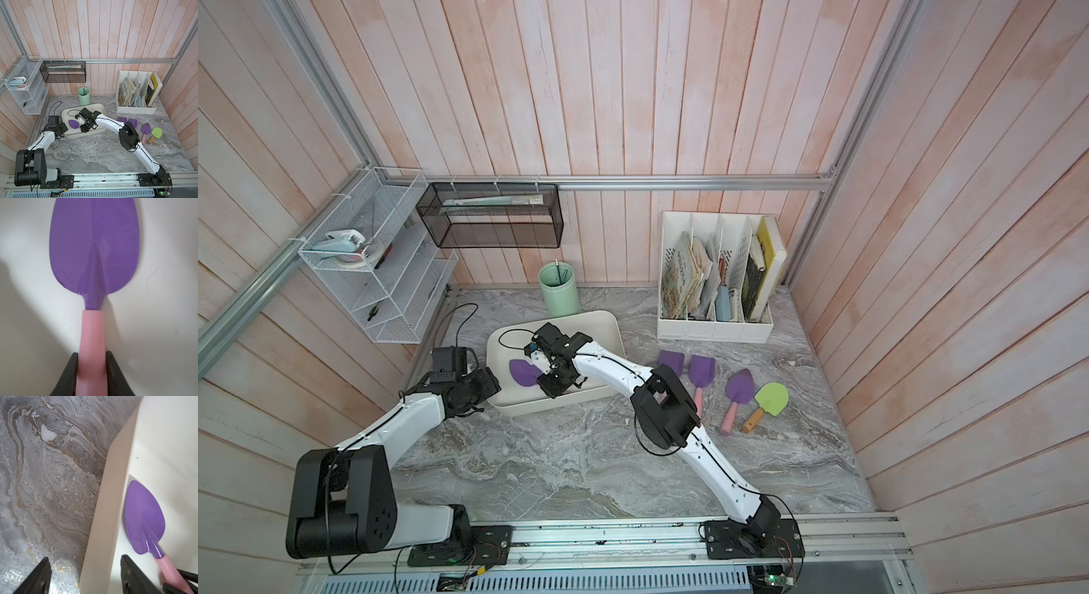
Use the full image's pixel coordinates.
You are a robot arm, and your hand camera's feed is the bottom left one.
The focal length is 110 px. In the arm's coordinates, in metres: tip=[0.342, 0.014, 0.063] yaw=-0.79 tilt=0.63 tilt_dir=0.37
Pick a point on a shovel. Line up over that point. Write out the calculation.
Shovel: pixel (144, 516)
Spot straight below the gripper: (75, 543)
Gap right in the image: about 0.101 m
Gap up in the image: about 0.031 m
Image right, in the arm's axes = (cos(yaw), sin(yaw)) = (cos(-0.79), sin(-0.79)) = (0.704, -0.710)
Image up, in the arm's axes = (-sin(yaw), cos(yaw)) = (0.710, 0.704)
Move = gap right * image right + gap up * image up = 0.101 * (0.704, -0.710) + 0.031 * (0.710, 0.704) = (0.093, -0.050) m
Goal = tip + move = (0.342, 0.014) + (0.093, -0.050) = (0.435, -0.036) m
Distance to move = sqrt(0.093^2 + (-0.050)^2) = 0.106 m
Lined up already (within 0.02 m)? 0.106 >= 0.02, so no
